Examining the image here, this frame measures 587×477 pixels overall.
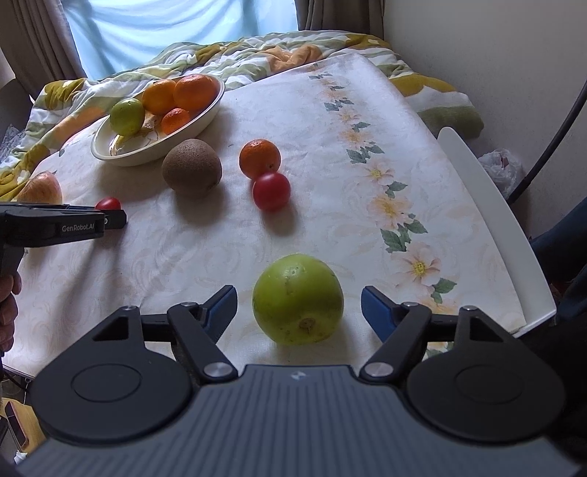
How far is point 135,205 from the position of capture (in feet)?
0.810

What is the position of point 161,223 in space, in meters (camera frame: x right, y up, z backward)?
(-0.124, 0.002, -0.229)

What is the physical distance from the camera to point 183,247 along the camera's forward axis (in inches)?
8.34

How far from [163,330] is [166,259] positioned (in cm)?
14.0

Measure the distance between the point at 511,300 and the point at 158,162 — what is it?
0.365m

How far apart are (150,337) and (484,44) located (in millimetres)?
929

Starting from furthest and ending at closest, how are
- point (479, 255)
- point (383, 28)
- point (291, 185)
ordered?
point (383, 28), point (291, 185), point (479, 255)

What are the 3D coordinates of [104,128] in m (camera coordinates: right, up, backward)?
(-0.280, 0.141, -0.308)

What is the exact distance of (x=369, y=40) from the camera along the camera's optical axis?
92.3cm

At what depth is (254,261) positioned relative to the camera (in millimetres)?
200

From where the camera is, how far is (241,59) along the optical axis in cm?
86.9

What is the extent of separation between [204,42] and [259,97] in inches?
51.94

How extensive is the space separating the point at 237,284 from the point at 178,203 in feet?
0.350

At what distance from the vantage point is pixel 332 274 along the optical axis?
0.130 m

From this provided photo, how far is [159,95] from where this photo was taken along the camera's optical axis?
0.310m

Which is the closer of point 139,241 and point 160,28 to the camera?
point 139,241

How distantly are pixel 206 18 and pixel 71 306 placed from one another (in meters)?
1.559

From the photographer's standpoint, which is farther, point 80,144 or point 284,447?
point 80,144

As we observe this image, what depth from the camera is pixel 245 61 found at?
0.755m

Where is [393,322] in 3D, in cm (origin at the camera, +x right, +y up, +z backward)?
(3.6, -3.7, -9.5)

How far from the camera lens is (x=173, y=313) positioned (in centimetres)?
8.4

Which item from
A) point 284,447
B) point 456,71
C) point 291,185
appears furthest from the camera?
point 456,71

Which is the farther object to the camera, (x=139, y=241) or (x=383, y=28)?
(x=383, y=28)
